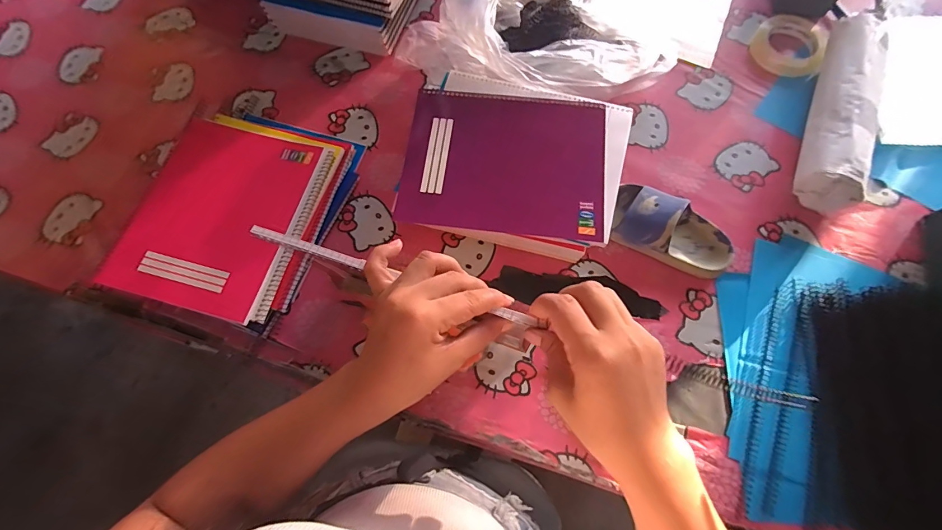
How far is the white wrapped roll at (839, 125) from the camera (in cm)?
55.3
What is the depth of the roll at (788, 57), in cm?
63.1
